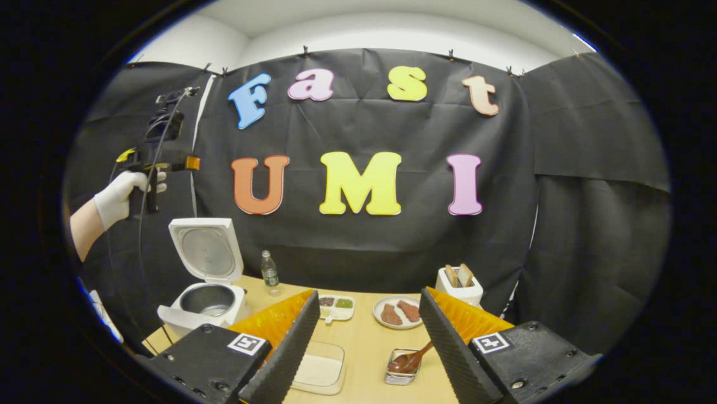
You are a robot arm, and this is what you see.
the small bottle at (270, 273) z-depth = 70.3 cm
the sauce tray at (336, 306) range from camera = 67.1 cm
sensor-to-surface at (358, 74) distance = 86.0 cm
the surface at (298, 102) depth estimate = 84.1 cm
